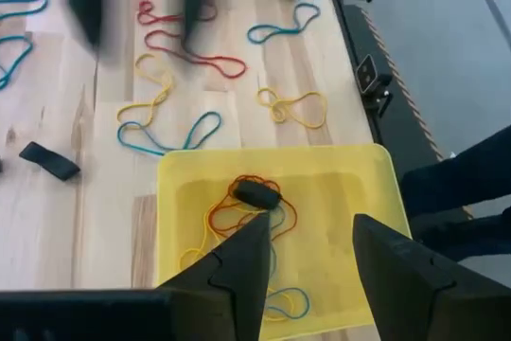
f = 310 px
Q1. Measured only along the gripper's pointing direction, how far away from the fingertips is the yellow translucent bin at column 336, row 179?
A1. Approx. 0.285 metres

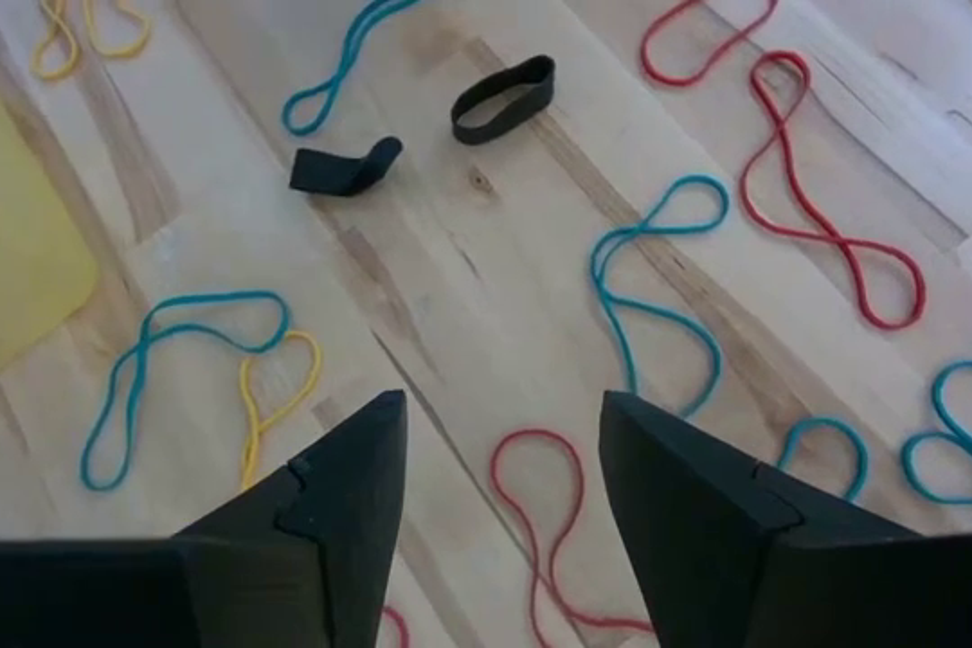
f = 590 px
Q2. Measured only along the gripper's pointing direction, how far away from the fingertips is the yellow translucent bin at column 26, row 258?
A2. Approx. 0.163 metres

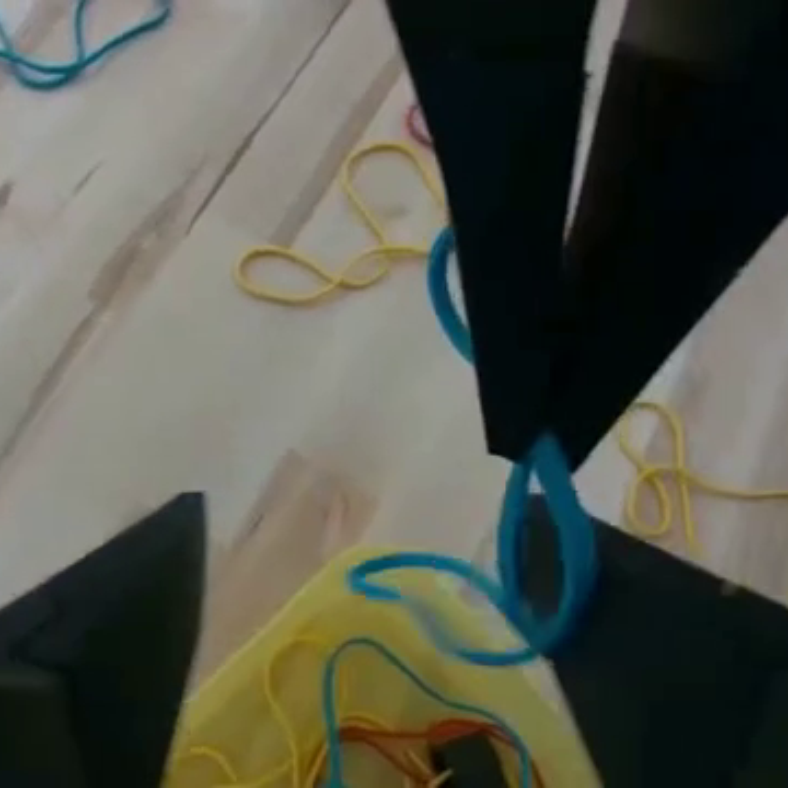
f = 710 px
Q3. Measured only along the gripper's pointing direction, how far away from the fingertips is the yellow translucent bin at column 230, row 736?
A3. Approx. 0.105 metres

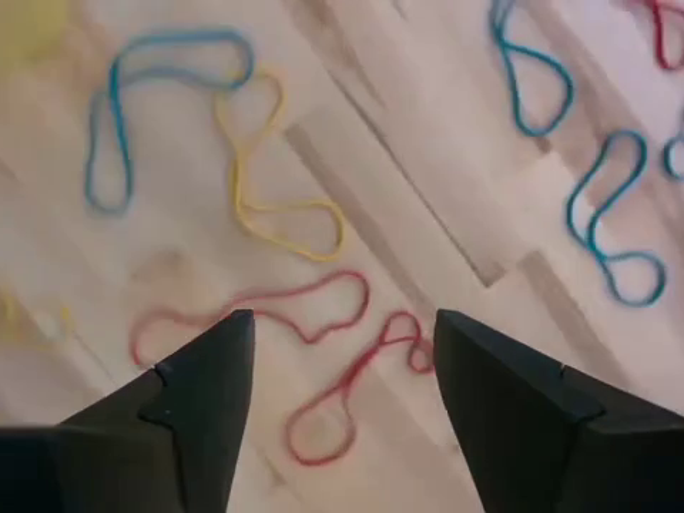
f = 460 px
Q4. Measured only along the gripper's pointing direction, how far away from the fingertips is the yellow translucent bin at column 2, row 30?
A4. Approx. 0.176 metres

